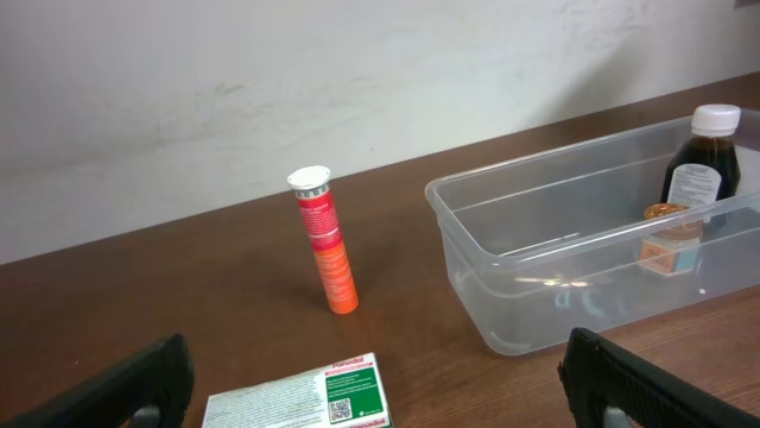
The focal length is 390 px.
Along the tool axis, the container located at (544, 227) sits beyond the tool tip by 27 centimeters.
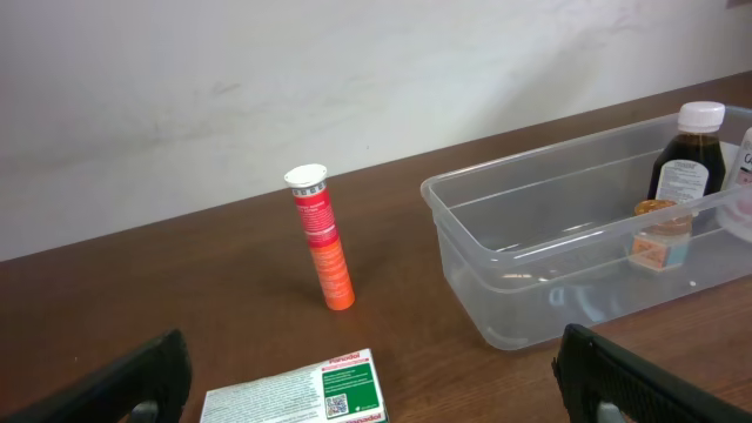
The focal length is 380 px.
Along the tool axis, the container located at (536, 222) sits beyond the tool tip by 27 centimeters.
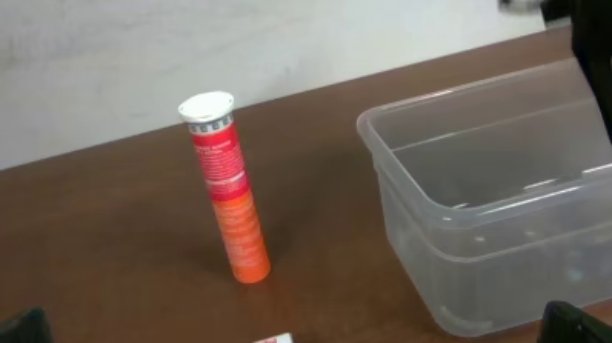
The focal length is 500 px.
Along the tool axis, the container located at (508, 182) sits beyond the tool tip by 27 centimeters.
